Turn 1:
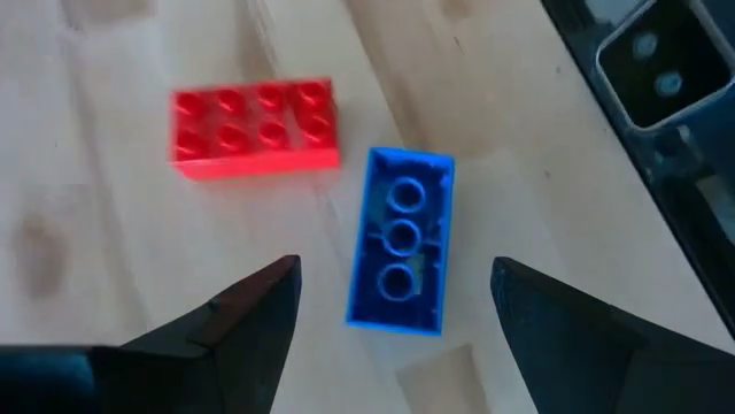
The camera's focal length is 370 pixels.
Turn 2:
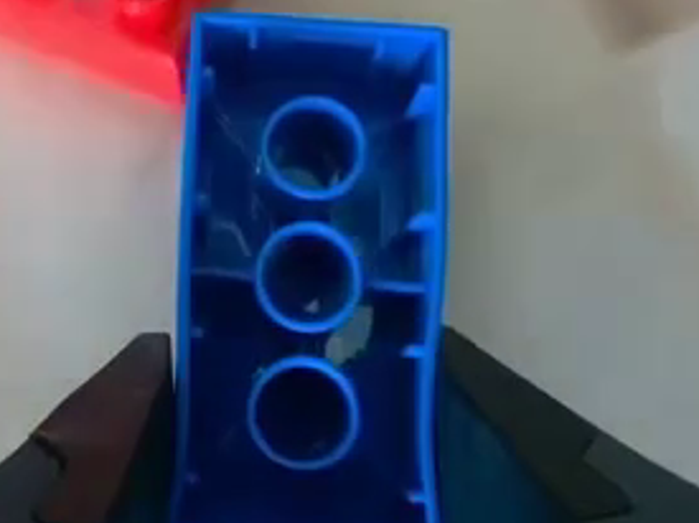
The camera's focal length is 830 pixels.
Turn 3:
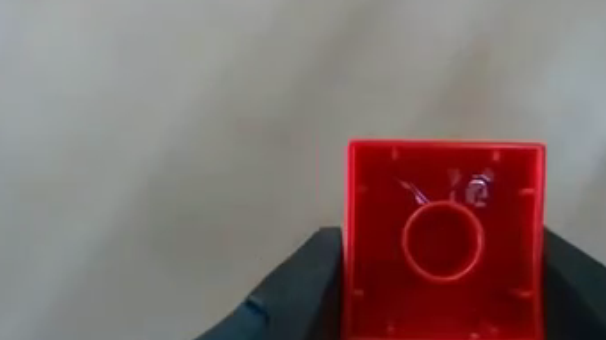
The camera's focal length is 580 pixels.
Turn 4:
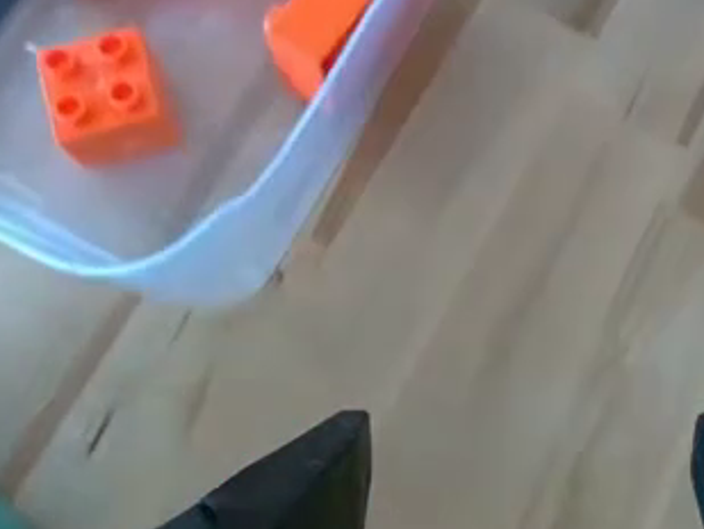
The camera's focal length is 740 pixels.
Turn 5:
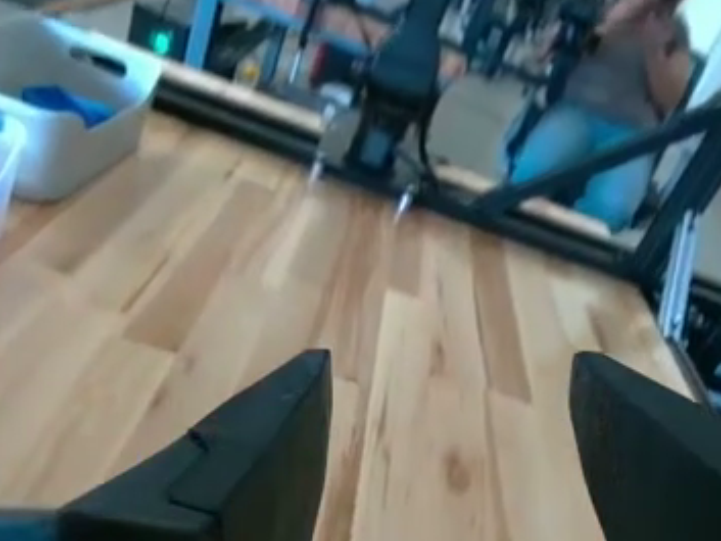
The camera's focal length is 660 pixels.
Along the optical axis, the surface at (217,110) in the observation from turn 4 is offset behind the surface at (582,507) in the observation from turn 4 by 1.9 in.
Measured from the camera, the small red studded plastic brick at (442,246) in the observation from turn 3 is 3.5 in away.
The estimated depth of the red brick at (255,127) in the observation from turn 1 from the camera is 5.7 in.
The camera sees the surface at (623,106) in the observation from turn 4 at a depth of 9.9 in.
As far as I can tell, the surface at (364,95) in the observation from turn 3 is 5.7 in from the camera.
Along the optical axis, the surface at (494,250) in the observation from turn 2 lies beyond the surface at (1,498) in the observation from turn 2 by 2.4 in.
